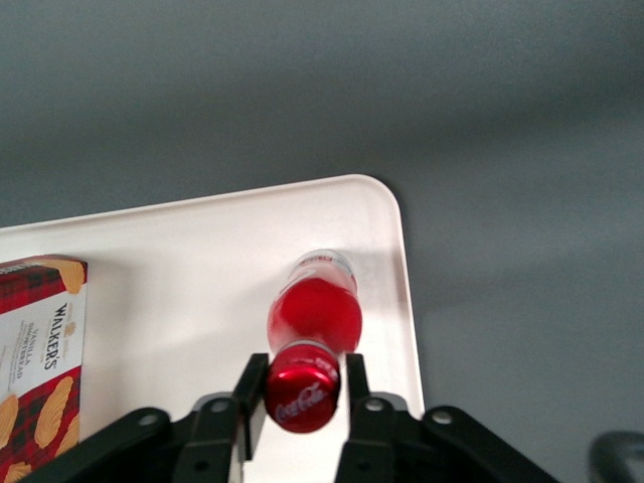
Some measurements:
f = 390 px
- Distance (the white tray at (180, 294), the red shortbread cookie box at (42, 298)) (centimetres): 9
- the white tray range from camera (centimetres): 32
